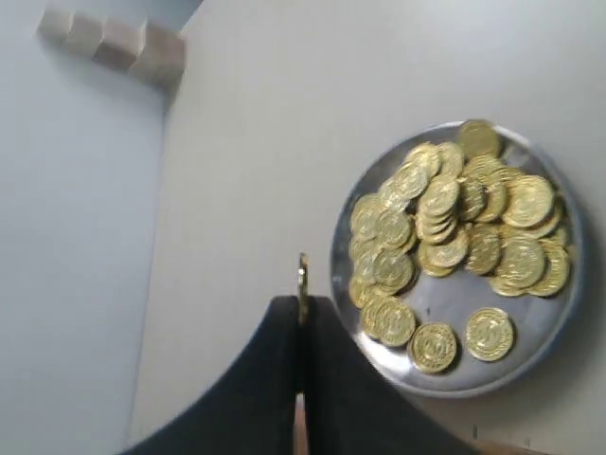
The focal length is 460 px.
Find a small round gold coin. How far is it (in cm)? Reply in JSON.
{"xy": [489, 329], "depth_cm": 30.0}
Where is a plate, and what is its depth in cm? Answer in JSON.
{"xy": [447, 299], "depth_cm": 33.2}
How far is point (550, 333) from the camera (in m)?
0.278
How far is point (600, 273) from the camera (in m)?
0.270
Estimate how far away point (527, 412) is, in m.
0.276
